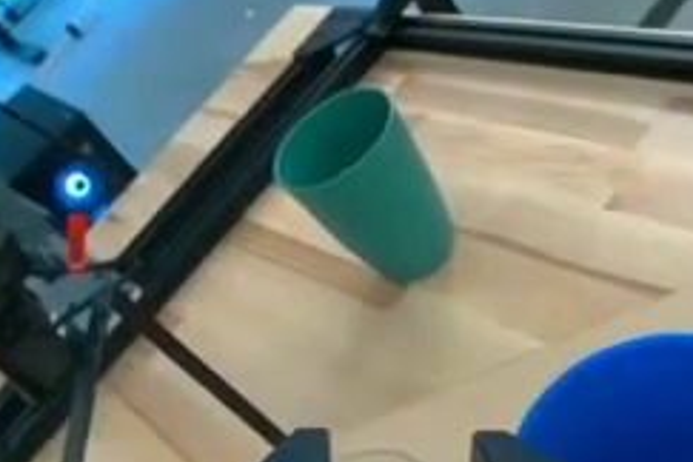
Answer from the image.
How wide does the green cup measure?
=> 6.7 cm
Which one is more in the foreground, the green cup or the blue mug?
=> the blue mug
Estimate the actual length of the green cup.
=> 11.9 cm
So how far is the blue mug @ x=677, y=423 from the green cup @ x=355, y=172?
=> 24.6 cm
